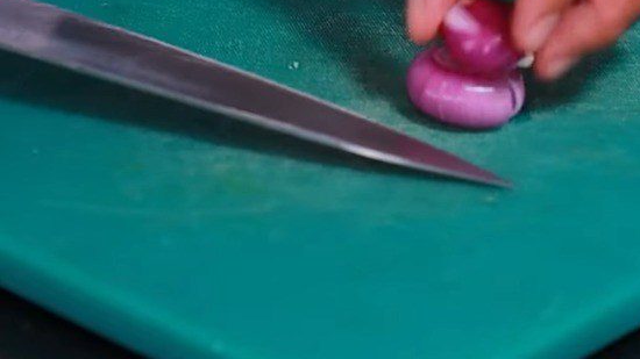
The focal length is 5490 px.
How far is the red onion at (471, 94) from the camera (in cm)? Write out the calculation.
Edge pixels: (407, 72), (523, 106)
Actual span ~ 3.7 cm
Apparent span = sqrt((523 - 407)**2 + (106 - 72)**2) = 121 px
Depth = focal length * actual span / apparent span = 5490 * 3.7 / 121 = 167.9 cm
